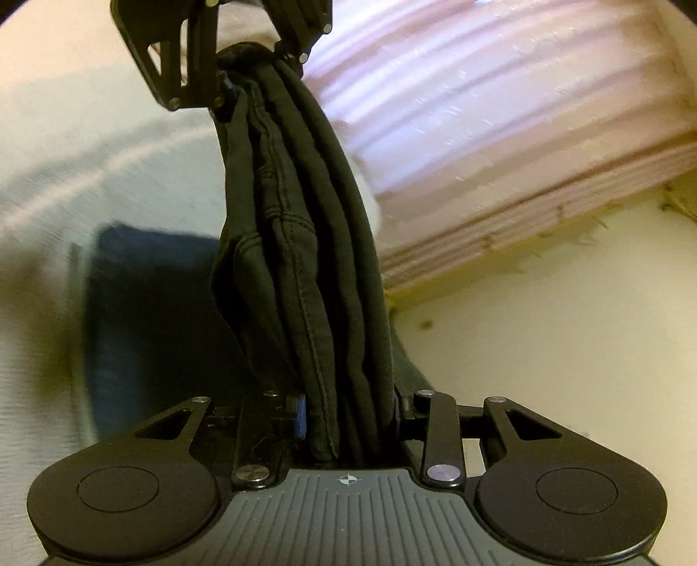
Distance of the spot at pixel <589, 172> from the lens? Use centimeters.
about 119.6 cm

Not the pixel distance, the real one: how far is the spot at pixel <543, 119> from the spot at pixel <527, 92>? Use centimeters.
about 14.5 cm

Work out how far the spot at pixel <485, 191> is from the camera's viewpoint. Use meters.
about 1.527 m

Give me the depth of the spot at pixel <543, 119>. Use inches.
about 44.8 in

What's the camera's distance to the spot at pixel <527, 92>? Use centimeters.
about 109.1 cm

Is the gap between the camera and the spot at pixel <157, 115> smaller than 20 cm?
no

